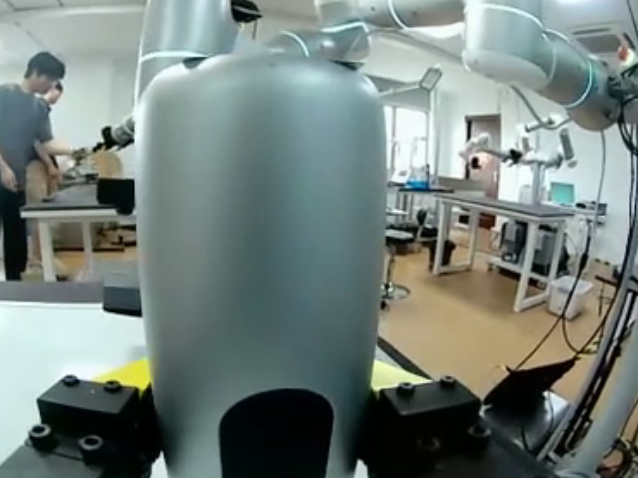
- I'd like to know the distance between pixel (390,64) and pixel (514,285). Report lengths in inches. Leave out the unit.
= 143.0
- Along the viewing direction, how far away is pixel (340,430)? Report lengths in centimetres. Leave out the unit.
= 7.7
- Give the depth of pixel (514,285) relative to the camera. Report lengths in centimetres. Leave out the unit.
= 312.3
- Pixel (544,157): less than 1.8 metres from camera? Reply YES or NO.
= NO
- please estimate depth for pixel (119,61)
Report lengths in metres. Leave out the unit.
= 3.979
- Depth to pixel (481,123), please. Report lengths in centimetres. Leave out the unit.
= 564.3
